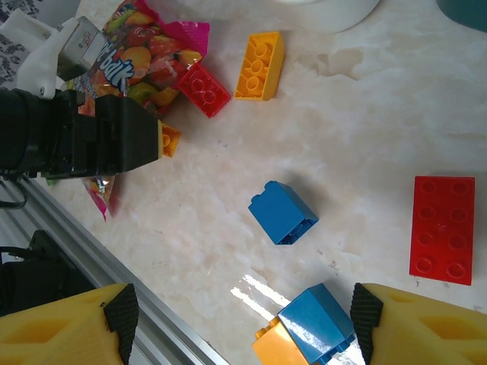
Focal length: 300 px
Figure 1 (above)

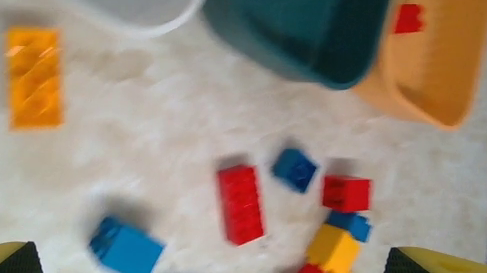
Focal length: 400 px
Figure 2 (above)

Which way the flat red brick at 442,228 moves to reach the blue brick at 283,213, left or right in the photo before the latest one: left.
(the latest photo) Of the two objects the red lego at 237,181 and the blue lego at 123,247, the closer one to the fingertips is the blue lego.
